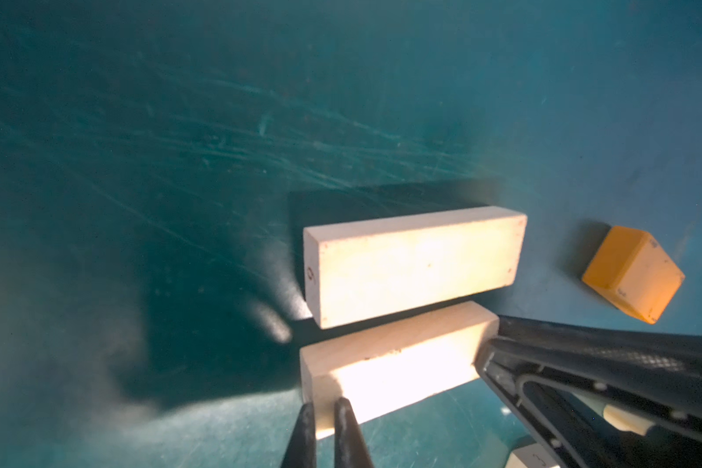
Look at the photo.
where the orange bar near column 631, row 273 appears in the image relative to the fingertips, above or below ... above
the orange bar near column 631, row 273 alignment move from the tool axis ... right by 0.140 m, then up by 0.015 m
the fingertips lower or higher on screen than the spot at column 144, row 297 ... lower
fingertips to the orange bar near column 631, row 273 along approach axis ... 0.050 m
